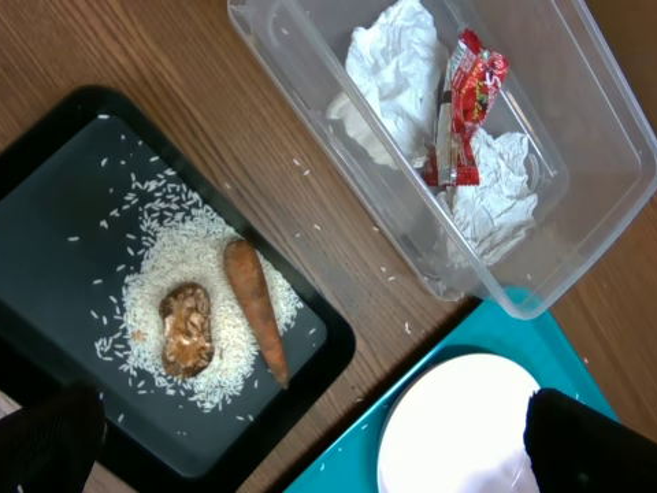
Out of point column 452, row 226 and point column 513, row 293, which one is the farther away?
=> Point column 513, row 293
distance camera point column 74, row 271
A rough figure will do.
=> 310 millimetres
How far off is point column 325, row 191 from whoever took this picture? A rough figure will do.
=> 372 millimetres
